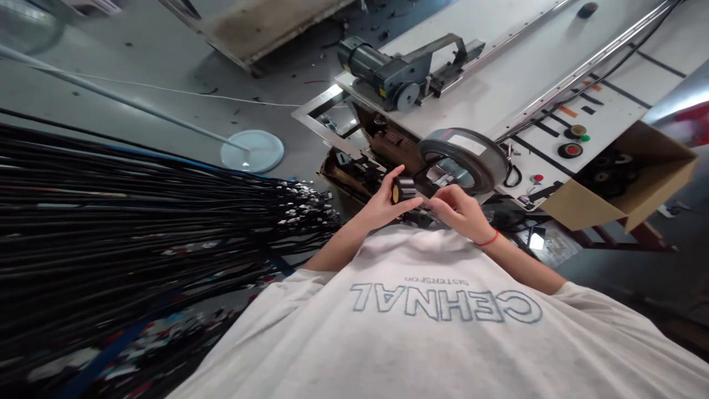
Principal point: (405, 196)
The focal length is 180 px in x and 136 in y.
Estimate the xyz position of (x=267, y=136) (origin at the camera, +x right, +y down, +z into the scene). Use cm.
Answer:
(-111.0, -64.6, 141.2)

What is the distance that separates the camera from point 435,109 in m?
0.53

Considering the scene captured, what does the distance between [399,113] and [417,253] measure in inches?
20.35

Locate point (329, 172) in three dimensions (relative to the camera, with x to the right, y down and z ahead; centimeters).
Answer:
(-41.3, -17.9, 95.7)

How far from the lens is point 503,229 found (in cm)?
136.8

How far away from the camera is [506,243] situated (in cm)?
27.8

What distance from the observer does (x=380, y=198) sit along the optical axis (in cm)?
28.4

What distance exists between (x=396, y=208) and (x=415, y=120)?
42.7 cm

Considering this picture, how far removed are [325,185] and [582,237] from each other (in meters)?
1.78

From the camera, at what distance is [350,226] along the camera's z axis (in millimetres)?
278

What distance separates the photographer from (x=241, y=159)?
1523 millimetres

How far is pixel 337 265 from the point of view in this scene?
285 mm

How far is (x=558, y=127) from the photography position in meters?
0.54

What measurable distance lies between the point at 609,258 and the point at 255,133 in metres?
3.29

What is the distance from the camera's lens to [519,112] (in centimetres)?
52.7

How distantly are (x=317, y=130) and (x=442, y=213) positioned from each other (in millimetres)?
549

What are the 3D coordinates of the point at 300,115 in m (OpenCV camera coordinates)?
(-0.333, -0.342, 0.556)
